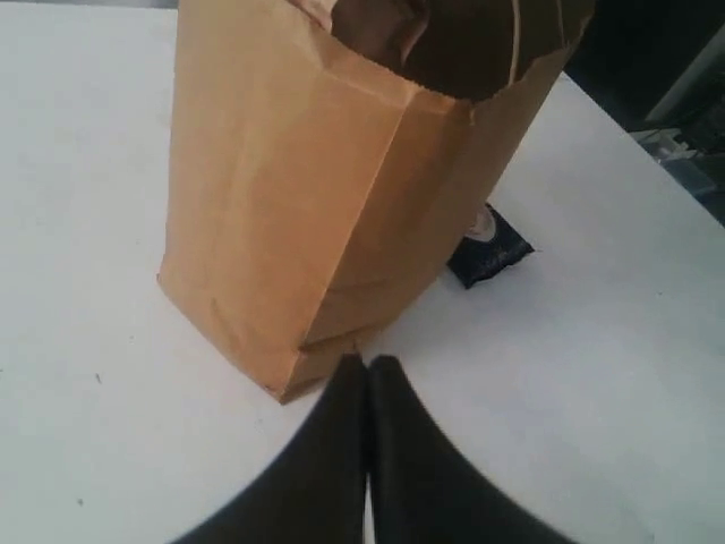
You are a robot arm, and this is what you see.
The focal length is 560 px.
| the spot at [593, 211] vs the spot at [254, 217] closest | the spot at [254, 217] |
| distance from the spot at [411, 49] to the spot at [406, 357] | 10 in |
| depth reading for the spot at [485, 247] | 20 in |
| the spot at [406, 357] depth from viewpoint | 17 in |
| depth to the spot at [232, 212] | 12 in |
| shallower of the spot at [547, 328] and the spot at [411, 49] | the spot at [411, 49] |
